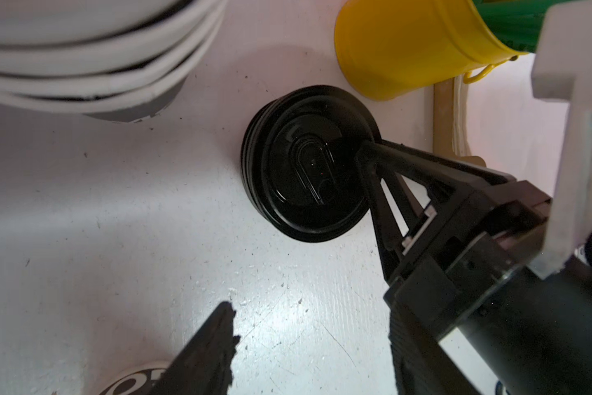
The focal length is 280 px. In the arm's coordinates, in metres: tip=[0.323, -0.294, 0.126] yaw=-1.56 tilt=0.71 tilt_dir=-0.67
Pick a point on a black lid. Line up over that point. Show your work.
Black lid: at (307, 131)
Spot straight below the gripper: (234, 250)
Offset right in the picture: about 0.037 m
Offset up in the picture: about 0.075 m
Picture right, in the arm's axes = (cos(yaw), sin(yaw)) = (cos(-1.56), sin(-1.56)) = (0.011, -1.000)
Picture up, in the arm's axes = (-sin(yaw), cos(yaw)) = (1.000, 0.011)
Move = offset right * picture right + offset up * picture up = 0.037 * (0.011, -1.000) + 0.075 * (1.000, 0.011) = (0.075, -0.036) m
Goal = tip + move = (0.323, -0.294) + (0.075, -0.036) = (0.398, -0.330) m
Length of the move = sqrt(0.075^2 + (-0.036)^2) = 0.083 m
Lined up already (within 0.02 m)? 0.083 >= 0.02, so no
